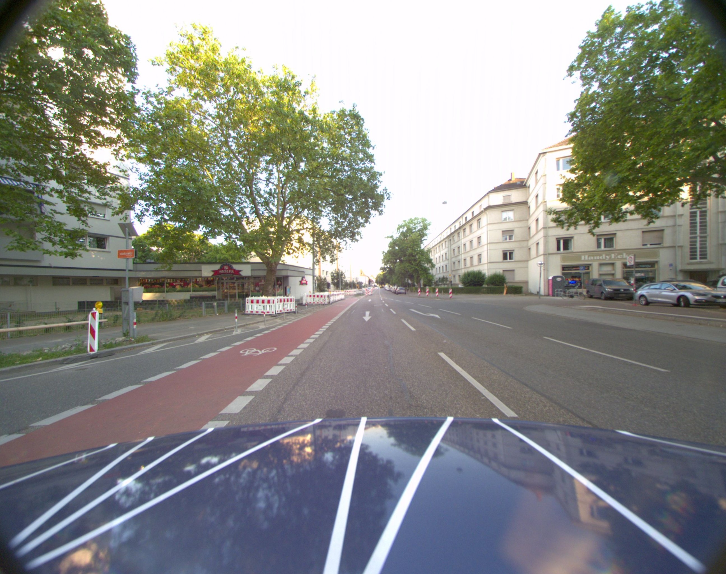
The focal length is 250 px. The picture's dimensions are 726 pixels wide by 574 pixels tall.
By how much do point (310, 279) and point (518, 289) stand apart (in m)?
27.1

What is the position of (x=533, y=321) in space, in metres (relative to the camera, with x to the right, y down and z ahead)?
(7.59, 1.41, 11.48)

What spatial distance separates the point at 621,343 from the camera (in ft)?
23.9

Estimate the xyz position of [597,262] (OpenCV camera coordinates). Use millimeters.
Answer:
(24977, -2950, 27359)

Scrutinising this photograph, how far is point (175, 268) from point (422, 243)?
48085mm

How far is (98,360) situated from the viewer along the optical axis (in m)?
6.39

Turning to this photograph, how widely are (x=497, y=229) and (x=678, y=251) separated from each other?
60.4ft

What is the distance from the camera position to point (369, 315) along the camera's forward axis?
50.7ft

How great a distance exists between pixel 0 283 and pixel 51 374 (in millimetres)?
21583

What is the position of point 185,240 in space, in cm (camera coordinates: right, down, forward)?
(-1648, -454, 2350)

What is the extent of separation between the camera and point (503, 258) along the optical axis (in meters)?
39.0

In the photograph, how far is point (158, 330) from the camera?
1093 cm

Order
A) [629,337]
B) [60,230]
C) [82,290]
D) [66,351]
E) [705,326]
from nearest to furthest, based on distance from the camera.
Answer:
[66,351], [629,337], [705,326], [60,230], [82,290]

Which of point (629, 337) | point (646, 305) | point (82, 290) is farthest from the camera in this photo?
point (82, 290)

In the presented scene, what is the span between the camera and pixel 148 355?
7.16m

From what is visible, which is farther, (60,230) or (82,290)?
(82,290)

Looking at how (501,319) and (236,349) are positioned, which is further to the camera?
(501,319)

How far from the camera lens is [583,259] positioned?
2783 cm

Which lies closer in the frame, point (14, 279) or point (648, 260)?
point (14, 279)

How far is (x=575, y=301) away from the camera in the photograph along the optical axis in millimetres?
21712

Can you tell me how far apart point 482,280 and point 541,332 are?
3074 cm

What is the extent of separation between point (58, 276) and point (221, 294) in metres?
10.9

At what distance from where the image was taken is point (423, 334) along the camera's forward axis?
8736 millimetres
